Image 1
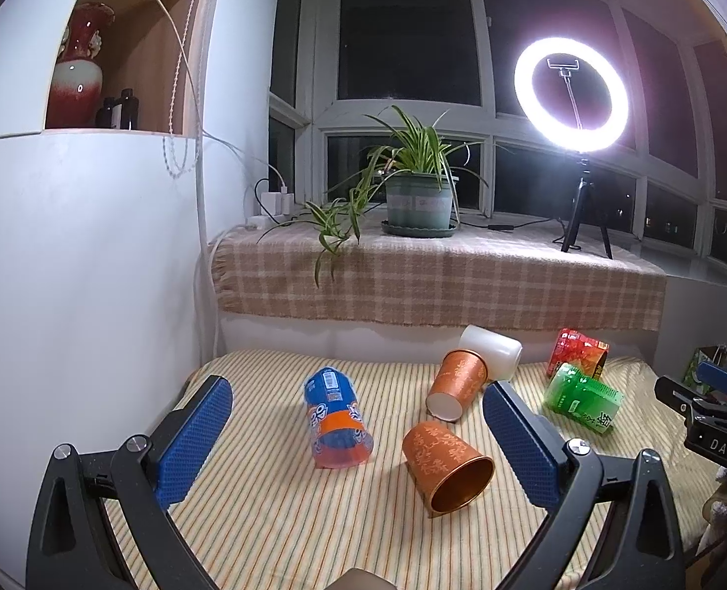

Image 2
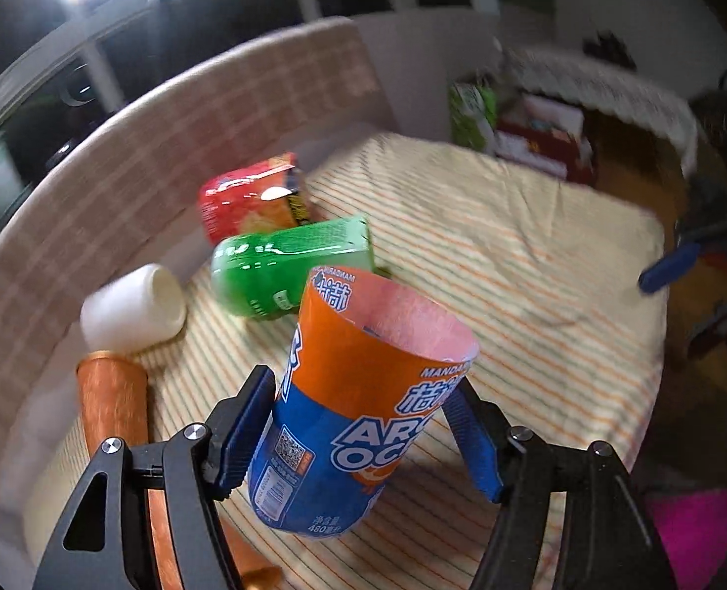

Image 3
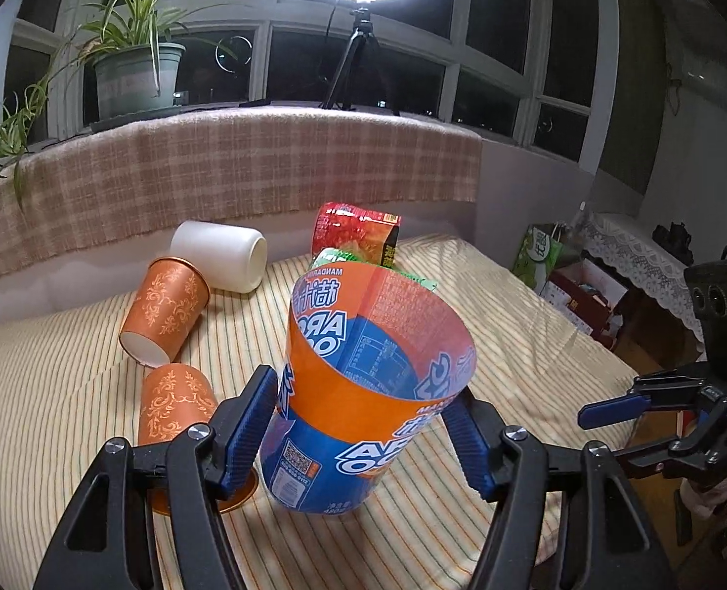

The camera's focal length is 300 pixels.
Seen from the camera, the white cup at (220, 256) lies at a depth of 28.2 centimetres.
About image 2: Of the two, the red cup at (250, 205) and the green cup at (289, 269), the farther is the red cup.
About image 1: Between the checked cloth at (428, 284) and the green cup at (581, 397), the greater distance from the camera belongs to the checked cloth.
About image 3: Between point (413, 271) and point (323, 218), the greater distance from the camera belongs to point (413, 271).
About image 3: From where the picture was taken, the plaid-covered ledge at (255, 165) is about 31.9 centimetres away.
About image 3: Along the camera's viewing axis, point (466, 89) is 122.9 centimetres out.
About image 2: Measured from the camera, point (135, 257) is 25.1 centimetres away.
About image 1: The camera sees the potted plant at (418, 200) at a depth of 52.6 centimetres.
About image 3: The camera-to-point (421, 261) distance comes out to 41.5 centimetres.
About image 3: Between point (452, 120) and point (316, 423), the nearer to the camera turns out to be point (316, 423).
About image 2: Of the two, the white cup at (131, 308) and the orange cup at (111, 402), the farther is the white cup.
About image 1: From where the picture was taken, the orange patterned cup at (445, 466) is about 22.7 centimetres away.
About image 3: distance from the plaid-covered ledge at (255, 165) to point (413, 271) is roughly 24.0 centimetres
